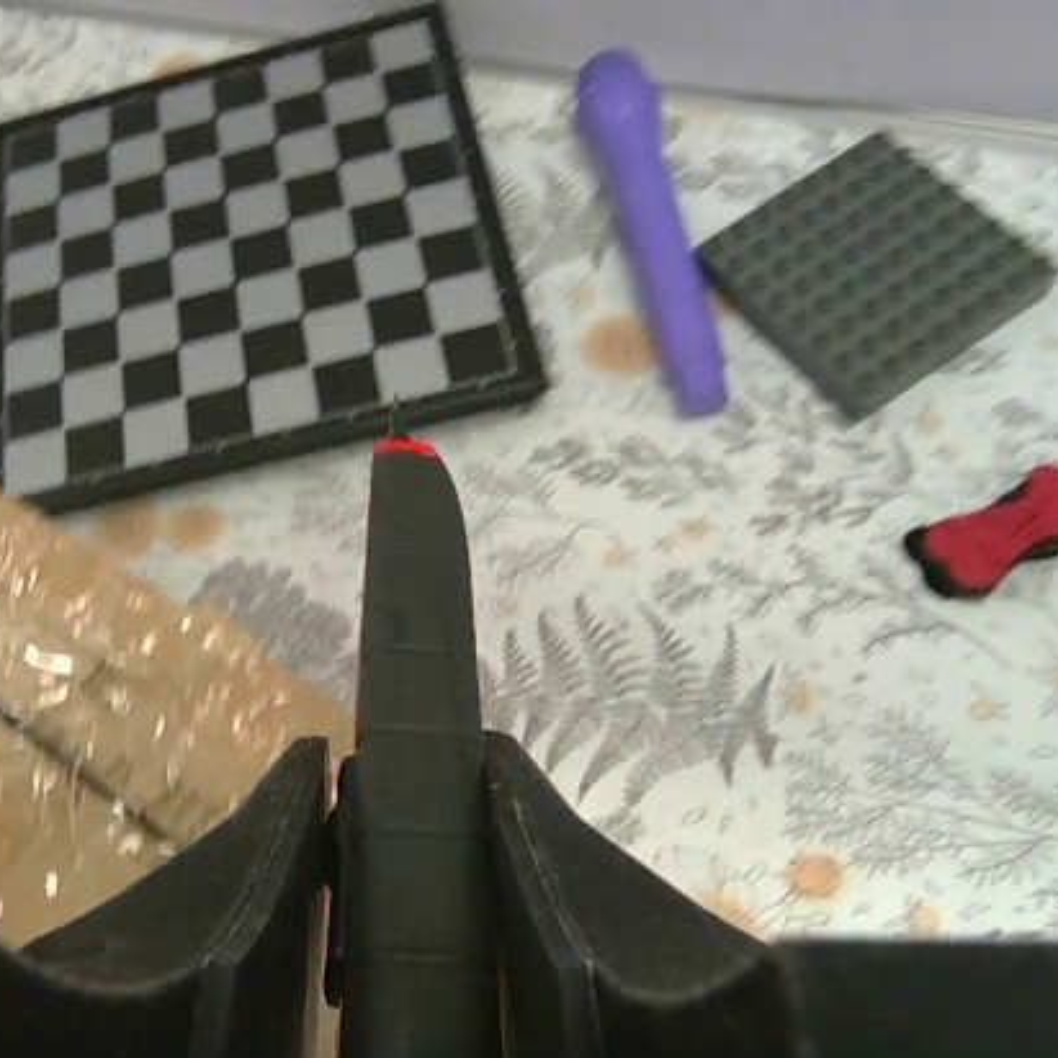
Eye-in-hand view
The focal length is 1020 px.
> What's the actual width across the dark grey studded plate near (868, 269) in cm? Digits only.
13.0
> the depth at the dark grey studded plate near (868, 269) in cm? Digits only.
51.5
